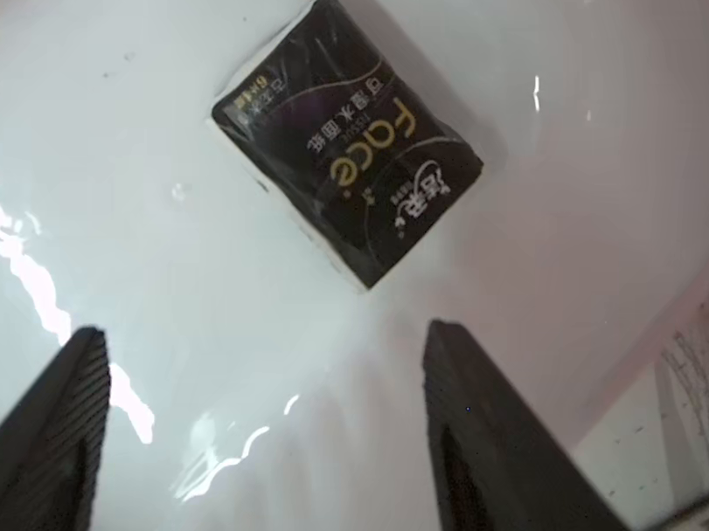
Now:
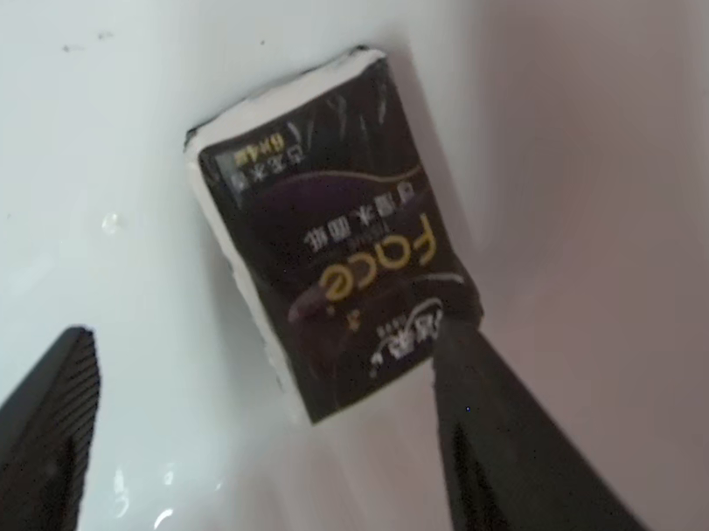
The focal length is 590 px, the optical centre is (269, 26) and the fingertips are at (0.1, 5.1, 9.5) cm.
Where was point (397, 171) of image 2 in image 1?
[362, 72]
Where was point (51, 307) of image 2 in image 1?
[155, 267]
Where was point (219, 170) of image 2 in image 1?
[229, 118]
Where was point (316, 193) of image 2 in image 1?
[302, 108]
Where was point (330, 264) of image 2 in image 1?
[334, 158]
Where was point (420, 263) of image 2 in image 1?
[405, 136]
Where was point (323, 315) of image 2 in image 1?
[341, 199]
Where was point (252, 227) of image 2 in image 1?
[265, 151]
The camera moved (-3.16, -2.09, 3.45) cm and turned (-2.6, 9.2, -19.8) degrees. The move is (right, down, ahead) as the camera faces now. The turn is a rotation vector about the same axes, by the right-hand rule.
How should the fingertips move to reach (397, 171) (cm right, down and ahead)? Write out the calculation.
Same point in image 1: (362, 72)
Lens distortion: small
With the camera's turn undone = (362, 72) rotated by (2.6, -9.2, 19.8) degrees = (252, 58)
Disparity in x = 252 − 397 = -145 px
Pixels from centre = 252 − 269 = -17 px
Depth = (focal length × move right − pixels from centre × move ahead) ÷ disparity = (590 × (-3.16) − (-17) × 3.45) ÷ (-145) = (-1864.4 − (-58.65)) ÷ (-145) = -1805.75 ÷ (-145) = 12.5 cm
Right of the camera = (x − centre x) × depth ÷ focal length = (397 − 269) × 12.5 ÷ 590 = 2.7 cm
Down from the camera = (y − centre y) × depth ÷ focal length = (171 − 26) × 12.5 ÷ 590 = 3.1 cm
Offset = (right, down, depth) − fingertips = (2.7, 3.1, 12.5) − (0.1, 5.1, 9.5) = (2.6, -2.0, 3.0) cm
Between the fingers? no
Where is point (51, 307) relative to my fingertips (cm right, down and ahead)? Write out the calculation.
Same point in image 1: (155, 267)
Lens distortion: small
With the camera's turn undone = (155, 267) rotated by (2.6, -9.2, 19.8) degrees = (-18, 178)
Disparity in y = 178 − 307 = -129 px
Pixels from centre = 178 − 26 = 152 px
Depth = (focal length × move down − pixels from centre × move ahead) ÷ disparity = (590 × (-2.09) − 152 × 3.45) ÷ (-129) = (-1233.1 − 524.4) ÷ (-129) = -1757.5 ÷ (-129) = 13.6 cm
Right of the camera ≈ -5.0 cm
Down from the camera ≈ 6.1 cm
Offset = (right, down, depth) − fingertips = (-5.0, 6.1, 13.6) − (0.1, 5.1, 9.5) = (-5.1, 1.0, 4.1) cm
Between the fingers? no
